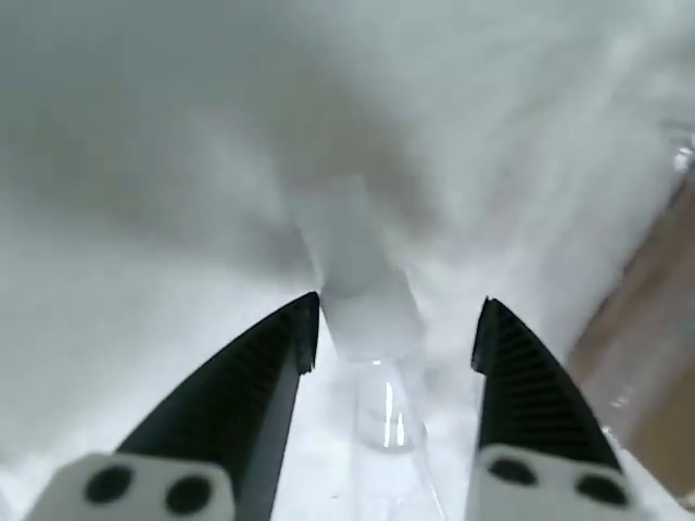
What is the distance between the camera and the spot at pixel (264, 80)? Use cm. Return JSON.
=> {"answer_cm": 12.0}
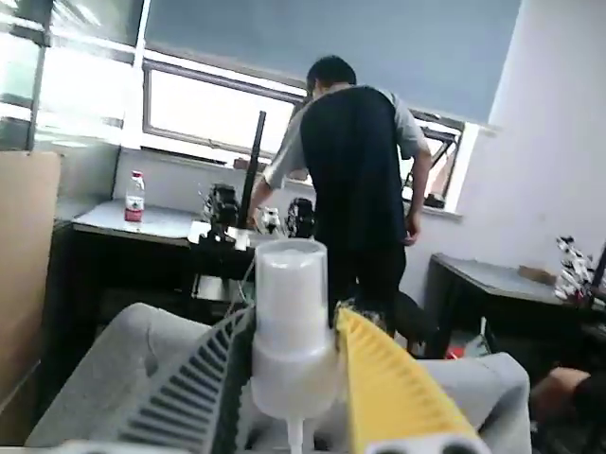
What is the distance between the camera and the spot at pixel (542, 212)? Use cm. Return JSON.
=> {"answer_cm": 233.2}
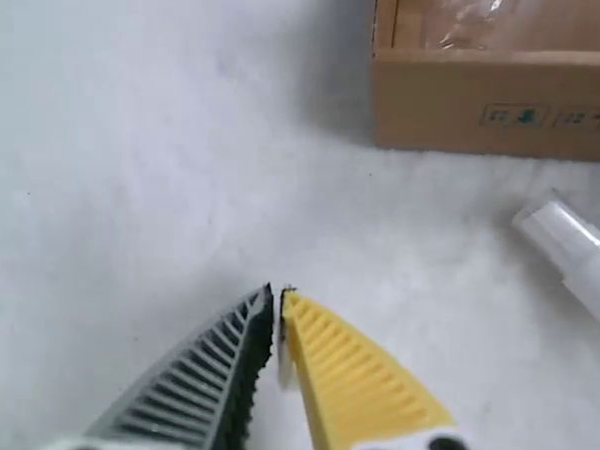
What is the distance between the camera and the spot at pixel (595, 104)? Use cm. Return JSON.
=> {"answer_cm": 13.0}
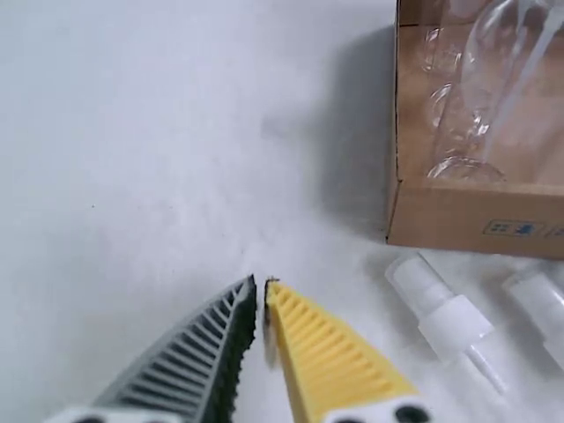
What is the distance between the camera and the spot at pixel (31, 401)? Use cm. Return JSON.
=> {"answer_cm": 16.9}
